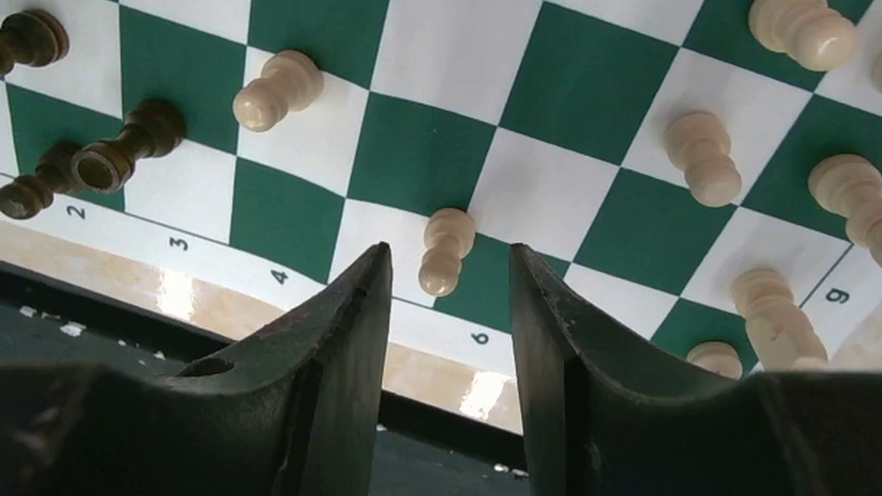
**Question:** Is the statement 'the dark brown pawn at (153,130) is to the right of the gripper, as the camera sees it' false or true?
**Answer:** false

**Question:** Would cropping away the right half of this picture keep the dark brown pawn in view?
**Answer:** yes

